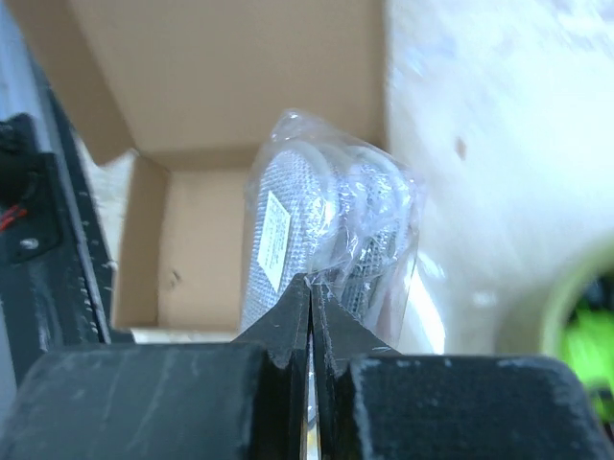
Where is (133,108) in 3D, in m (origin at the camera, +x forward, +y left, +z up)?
(0.356, 0.172, 0.121)

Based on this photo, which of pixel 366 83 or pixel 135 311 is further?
pixel 135 311

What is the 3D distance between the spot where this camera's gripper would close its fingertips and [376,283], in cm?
3.3

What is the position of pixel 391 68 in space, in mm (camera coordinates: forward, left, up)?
(426, -88, 190)

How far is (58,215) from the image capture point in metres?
0.467

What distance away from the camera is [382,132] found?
0.368m

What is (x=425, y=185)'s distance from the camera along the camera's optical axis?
0.392 metres

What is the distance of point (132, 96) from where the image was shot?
347mm

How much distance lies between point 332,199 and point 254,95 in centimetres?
22.7

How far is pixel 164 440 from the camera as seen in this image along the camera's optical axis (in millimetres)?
30

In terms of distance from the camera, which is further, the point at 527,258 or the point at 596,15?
the point at 596,15

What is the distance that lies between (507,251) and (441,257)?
0.063 m

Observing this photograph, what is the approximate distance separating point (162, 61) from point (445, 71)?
292 mm

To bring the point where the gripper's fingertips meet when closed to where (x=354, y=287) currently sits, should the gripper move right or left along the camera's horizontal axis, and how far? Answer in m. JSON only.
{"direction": "right", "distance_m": 0.018}

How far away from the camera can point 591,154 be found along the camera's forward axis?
1.211 ft

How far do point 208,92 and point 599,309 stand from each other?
1.182 feet

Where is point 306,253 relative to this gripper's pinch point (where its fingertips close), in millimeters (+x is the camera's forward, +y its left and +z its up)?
(2, 2, 11)

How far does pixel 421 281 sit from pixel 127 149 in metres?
0.324

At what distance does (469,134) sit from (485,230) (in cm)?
10.4

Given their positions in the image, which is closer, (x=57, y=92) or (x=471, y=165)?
(x=57, y=92)

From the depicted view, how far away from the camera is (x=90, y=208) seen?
467mm

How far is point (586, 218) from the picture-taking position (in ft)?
1.178

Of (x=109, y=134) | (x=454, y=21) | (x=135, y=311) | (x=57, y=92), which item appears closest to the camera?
(x=57, y=92)

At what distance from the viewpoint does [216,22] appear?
0.294m

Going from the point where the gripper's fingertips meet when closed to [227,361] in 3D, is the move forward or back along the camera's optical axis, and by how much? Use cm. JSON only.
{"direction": "back", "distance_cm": 11.5}

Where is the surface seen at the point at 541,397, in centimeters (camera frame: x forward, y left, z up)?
(3.2, -1.9, -1.4)

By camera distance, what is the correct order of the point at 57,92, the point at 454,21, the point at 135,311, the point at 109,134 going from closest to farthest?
1. the point at 57,92
2. the point at 109,134
3. the point at 135,311
4. the point at 454,21
